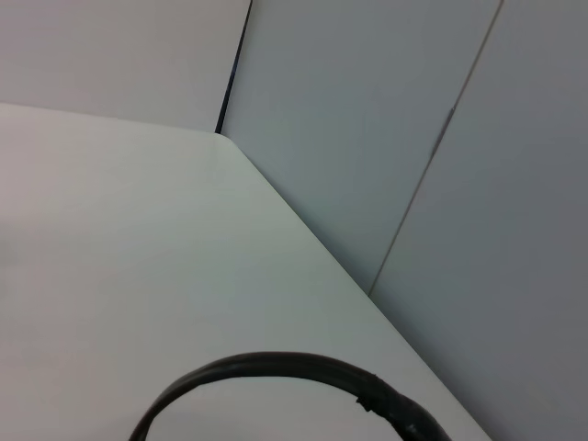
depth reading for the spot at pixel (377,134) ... 58 cm
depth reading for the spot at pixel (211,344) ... 43 cm
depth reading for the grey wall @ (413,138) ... 54 cm
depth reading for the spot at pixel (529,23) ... 43 cm
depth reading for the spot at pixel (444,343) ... 50 cm
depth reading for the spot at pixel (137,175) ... 64 cm
